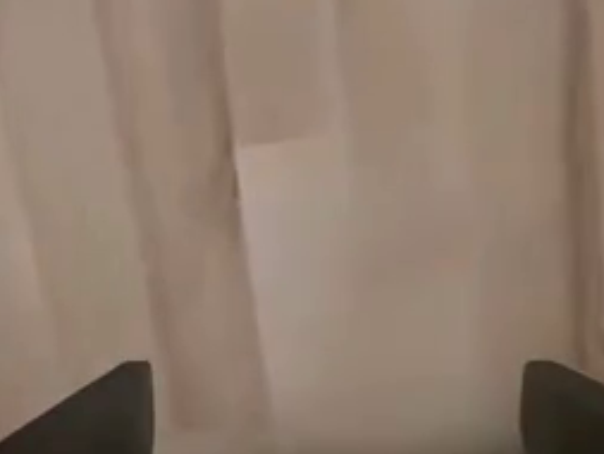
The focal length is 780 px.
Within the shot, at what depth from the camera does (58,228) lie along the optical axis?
0.319 meters

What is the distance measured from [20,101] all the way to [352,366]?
6.89 inches

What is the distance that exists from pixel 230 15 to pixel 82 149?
0.260ft

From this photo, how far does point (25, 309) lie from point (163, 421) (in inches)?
3.08

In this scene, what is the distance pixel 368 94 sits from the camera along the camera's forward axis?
0.303 metres

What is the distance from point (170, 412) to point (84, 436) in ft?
0.894

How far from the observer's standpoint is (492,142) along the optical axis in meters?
0.308

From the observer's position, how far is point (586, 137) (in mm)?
307

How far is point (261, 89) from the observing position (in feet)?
0.994

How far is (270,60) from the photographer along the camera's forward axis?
0.983ft

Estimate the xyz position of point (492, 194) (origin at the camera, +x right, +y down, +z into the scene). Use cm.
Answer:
(7.6, -1.3, 31.3)

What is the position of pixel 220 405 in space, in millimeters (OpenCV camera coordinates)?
(-36, 79, 340)

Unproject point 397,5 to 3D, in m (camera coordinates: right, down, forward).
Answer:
(0.035, -0.082, 0.294)

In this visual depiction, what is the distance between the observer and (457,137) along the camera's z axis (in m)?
0.307

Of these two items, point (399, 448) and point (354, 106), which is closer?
point (354, 106)

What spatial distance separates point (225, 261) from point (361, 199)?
6.2 cm

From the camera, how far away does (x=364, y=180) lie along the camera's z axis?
31.2 cm

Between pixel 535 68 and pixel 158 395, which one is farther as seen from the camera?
pixel 158 395

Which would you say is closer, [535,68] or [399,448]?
[535,68]

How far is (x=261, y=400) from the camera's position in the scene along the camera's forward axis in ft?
1.113

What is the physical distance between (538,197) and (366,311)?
83 mm
